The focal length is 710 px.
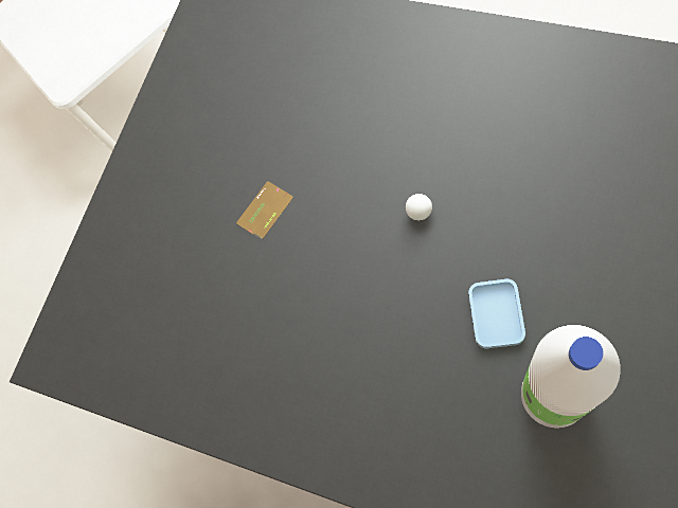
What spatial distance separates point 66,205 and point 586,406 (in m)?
1.906

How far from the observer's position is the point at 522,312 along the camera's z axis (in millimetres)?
1009

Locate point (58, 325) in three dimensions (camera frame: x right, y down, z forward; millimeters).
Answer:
(-448, 114, 1138)

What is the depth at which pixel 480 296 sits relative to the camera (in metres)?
1.025

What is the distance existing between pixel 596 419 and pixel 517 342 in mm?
143

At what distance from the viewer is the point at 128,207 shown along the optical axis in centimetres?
118.3

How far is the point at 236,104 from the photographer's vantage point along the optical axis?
3.967 feet

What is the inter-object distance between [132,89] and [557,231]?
1.721m

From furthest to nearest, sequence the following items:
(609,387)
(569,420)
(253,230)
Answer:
(253,230), (569,420), (609,387)

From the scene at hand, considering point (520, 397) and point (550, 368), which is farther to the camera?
point (520, 397)

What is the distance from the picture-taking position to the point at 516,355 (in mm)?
992

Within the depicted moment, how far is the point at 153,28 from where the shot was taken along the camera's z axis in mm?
1824

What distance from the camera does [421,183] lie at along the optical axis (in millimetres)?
1101

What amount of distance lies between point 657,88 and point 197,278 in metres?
0.764

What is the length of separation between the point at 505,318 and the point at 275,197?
40.4cm

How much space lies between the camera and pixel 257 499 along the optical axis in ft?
6.076

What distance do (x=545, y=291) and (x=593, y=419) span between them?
185 millimetres

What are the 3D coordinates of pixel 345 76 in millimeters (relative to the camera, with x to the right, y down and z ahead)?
(11, -296, 1187)

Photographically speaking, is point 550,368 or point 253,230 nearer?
point 550,368

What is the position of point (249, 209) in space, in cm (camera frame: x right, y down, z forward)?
(-14.3, -7.2, 114.0)

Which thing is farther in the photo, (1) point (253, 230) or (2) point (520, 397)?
(1) point (253, 230)

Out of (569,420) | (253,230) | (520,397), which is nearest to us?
(569,420)

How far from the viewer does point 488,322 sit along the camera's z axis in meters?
1.011
